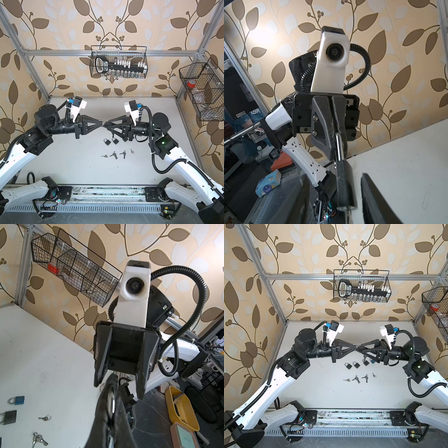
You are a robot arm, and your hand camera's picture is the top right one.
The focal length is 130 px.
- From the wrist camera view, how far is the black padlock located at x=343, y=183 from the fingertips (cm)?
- 0.9 centimetres from the fingertips.
